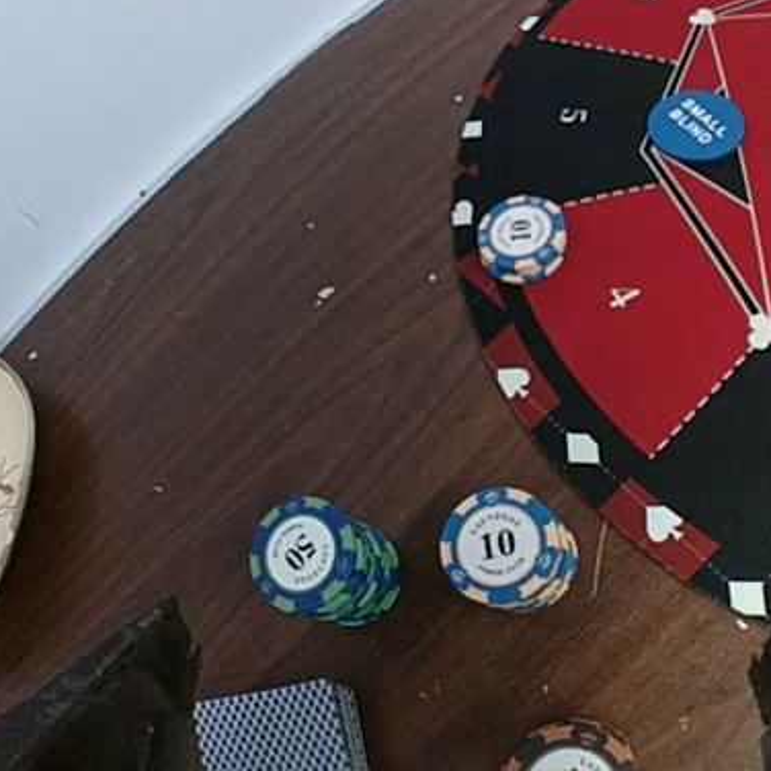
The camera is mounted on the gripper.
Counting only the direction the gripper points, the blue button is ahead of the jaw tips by 264 mm.
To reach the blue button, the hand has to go right.
